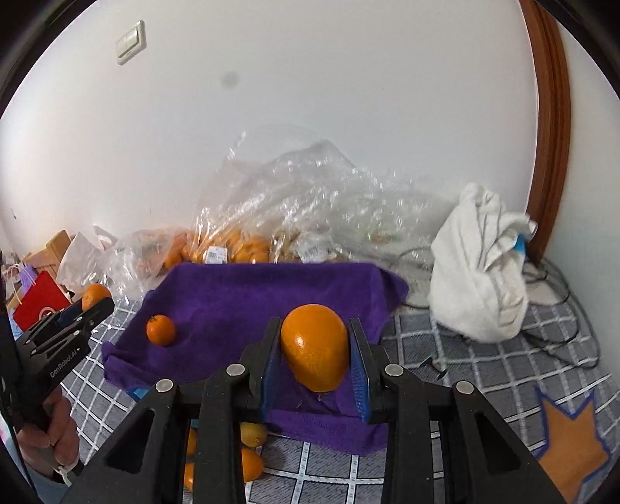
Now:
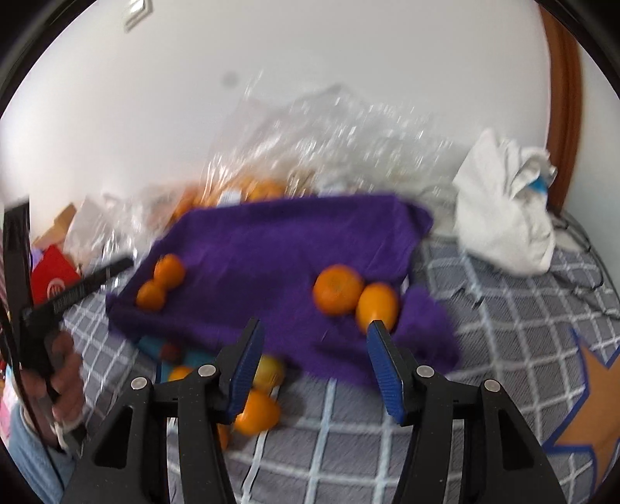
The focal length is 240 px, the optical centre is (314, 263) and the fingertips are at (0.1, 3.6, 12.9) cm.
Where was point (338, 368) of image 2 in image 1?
[312, 433]
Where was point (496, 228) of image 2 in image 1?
[466, 302]
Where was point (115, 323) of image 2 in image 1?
[111, 372]
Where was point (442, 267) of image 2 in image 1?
[413, 337]
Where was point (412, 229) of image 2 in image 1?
[387, 300]
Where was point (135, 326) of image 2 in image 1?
[130, 378]
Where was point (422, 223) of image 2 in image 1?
[398, 291]
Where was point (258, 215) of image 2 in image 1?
[244, 276]
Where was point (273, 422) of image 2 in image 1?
[257, 473]
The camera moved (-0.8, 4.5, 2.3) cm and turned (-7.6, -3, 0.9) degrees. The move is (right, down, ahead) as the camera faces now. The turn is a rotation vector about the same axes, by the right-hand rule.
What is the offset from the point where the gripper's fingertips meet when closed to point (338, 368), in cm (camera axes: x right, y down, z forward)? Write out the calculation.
In image 1: (312, 433)
Lens distortion: too large to triangulate
Depth ≈ 15.4 cm
Right of the camera ≈ 1.7 cm
Down from the camera ≈ 7.3 cm
From the fingertips = (right, down, depth) − fingertips = (1.7, 7.3, 15.4) − (0.1, 3.6, 12.9) = (1.6, 3.7, 2.5) cm
Is that point where the fingertips would close? no
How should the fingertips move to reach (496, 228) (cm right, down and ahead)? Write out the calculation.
In image 1: (466, 302)
Lens distortion: too large to triangulate
Depth ≈ 18.2 cm
Right of the camera ≈ 17.7 cm
Down from the camera ≈ -3.3 cm
From the fingertips = (right, down, depth) − fingertips = (17.7, -3.3, 18.2) − (0.1, 3.6, 12.9) = (17.6, -6.9, 5.3) cm
Is that point where the fingertips would close? no
